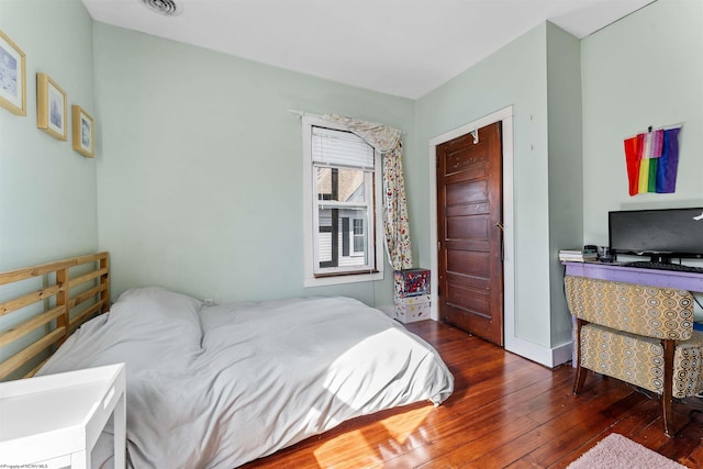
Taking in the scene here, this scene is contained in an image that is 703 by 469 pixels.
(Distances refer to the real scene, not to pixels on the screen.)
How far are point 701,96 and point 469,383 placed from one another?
2559mm

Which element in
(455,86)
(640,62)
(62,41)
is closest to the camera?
(62,41)

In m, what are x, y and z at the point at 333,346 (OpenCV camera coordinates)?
(-0.11, 0.66, 1.65)

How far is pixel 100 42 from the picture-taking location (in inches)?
87.9

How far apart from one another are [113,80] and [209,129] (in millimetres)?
743

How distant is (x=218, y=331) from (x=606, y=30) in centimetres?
390

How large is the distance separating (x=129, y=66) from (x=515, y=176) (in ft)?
11.2

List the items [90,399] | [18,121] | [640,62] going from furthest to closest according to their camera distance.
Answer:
[640,62] → [18,121] → [90,399]

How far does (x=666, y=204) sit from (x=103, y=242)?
14.2ft

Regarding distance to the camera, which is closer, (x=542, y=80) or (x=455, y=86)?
(x=542, y=80)

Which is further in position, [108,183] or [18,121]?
[108,183]

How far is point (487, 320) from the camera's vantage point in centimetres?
279

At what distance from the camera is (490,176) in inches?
107

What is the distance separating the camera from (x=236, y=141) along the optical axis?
8.79 ft

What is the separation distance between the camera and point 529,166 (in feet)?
7.89

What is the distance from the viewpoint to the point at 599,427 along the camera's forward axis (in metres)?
1.58

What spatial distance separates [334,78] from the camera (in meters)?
3.09

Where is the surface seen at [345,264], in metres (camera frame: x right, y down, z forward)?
(-0.07, 0.35, 3.26)

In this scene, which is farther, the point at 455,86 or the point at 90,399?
the point at 455,86

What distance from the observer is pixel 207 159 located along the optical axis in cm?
256

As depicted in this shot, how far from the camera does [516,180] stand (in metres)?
2.52

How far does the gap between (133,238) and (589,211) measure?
3.93 metres

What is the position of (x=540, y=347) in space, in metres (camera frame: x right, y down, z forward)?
(1.59, 0.95, 2.35)
